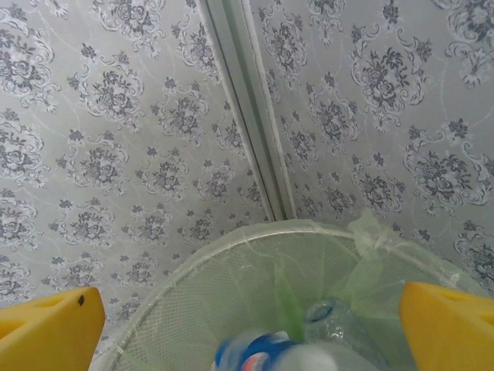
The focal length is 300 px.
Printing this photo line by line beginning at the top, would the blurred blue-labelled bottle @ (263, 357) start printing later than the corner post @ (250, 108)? yes
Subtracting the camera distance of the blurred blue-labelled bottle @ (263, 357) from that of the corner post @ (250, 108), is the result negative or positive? positive
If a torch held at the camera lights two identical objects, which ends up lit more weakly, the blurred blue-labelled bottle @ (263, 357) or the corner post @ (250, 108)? the corner post
